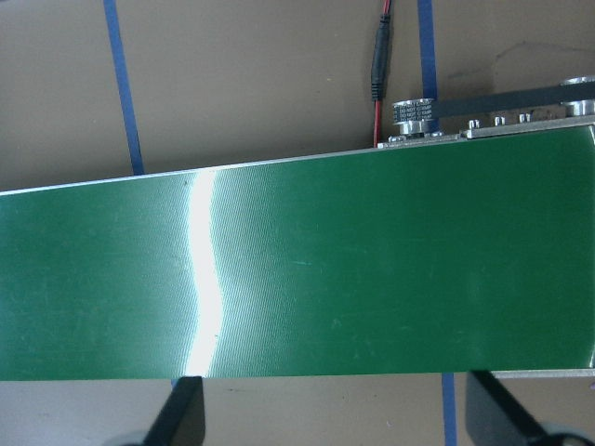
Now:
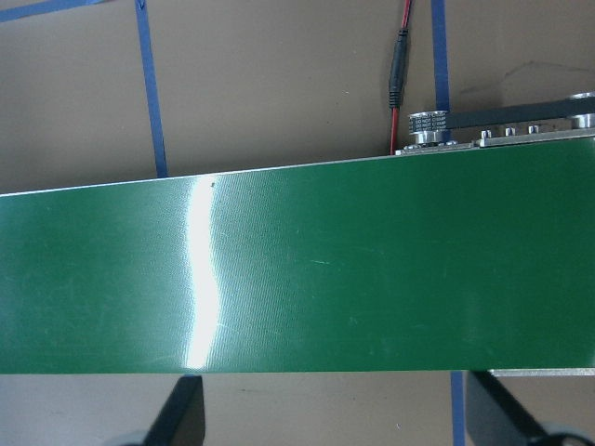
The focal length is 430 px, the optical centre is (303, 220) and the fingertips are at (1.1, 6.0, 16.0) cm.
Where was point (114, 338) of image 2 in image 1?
[92, 344]
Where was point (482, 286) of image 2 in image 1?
[470, 286]
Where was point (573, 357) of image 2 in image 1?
[565, 357]
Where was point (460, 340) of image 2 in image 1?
[447, 342]
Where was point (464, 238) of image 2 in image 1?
[451, 235]
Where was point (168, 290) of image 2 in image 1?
[146, 293]
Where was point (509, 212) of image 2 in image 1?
[498, 207]
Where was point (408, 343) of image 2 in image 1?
[394, 346]
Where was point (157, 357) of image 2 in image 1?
[135, 363]
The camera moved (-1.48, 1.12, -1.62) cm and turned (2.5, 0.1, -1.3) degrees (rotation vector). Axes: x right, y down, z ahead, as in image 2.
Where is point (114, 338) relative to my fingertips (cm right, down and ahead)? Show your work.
Match in image 1: (92, 344)
Lens distortion: small
Corrected for the turn = (92, 344) rotated by (-2.5, -0.1, 1.3) degrees = (85, 360)
Shift in x = 85 - 114 = -29 px
Pixels from centre = 85 - 303 = -218 px
Depth = (focal length * move right - pixels from centre * move ahead) / shift = (430 * (-1.48) - (-218) * (-1.62)) / (-29) = (-636.4 - 353.16) / (-29) = -989.56 / (-29) = 34.1 cm
Right of the camera = (x - centre x) * depth / focal length = (114 - 303) * 34.1 / 430 = -15.0 cm
Down from the camera = (y - centre y) * depth / focal length = (338 - 220) * 34.1 / 430 = 9.4 cm
From the fingertips = (right, down, depth) - fingertips = (-15.0, 9.4, 34.1) - (1.1, 6.0, 16.0) = (-16.1, 3.4, 18.1) cm
Would the fingertips close on that exact spot? no
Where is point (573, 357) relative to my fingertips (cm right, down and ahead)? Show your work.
Match in image 1: (565, 357)
Lens distortion: small
Corrected for the turn = (565, 357) rotated by (-2.5, -0.1, 1.3) degrees = (565, 384)
Shift in y = 384 - 357 = 27 px
Pixels from centre = 384 - 220 = 164 px
Depth = (focal length * move down - pixels from centre * move ahead) / shift = (430 * 1.12 - 164 * (-1.62)) / 27 = (481.6 - (-265.68)) / 27 = 747.28 / 27 = 27.7 cm
Right of the camera = (x - centre x) * depth / focal length = (573 - 303) * 27.7 / 430 = 17.4 cm
Down from the camera = (y - centre y) * depth / focal length = (357 - 220) * 27.7 / 430 = 8.8 cm
From the fingertips = (right, down, depth) - fingertips = (17.4, 8.8, 27.7) - (1.1, 6.0, 16.0) = (16.3, 2.8, 11.7) cm
Would the fingertips close on that exact spot? no
